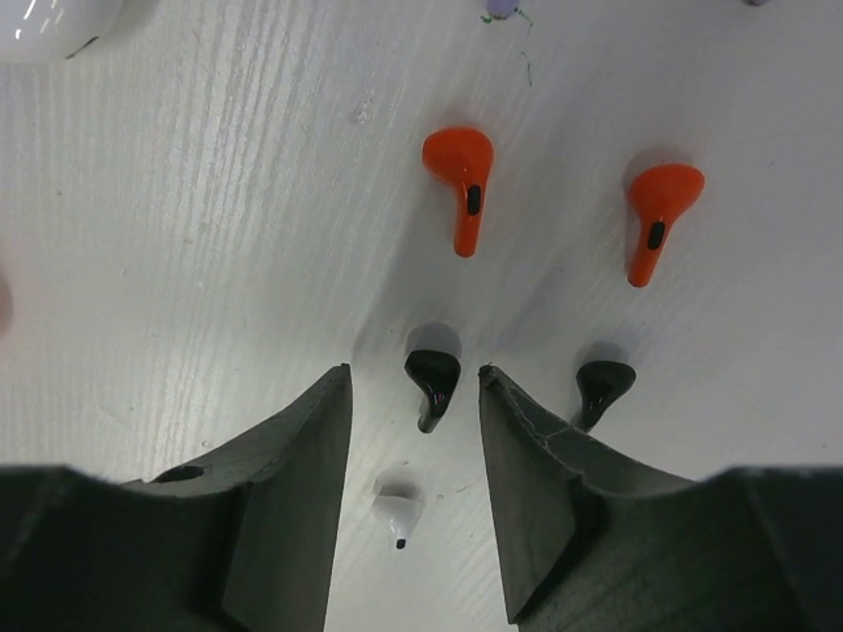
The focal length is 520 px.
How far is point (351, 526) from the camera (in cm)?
19.7
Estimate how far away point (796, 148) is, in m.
0.120
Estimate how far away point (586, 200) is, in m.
0.129
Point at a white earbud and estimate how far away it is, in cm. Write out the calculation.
Location: (399, 512)
Edge pixels: (372, 507), (413, 528)
Size in the image = sqrt((413 - 372)^2 + (528 - 507)^2) = 46 px
Real size: about 1.7 cm
Depth = focal length * real size / size in the image = 520 * 1.7 / 46 = 19.2 cm
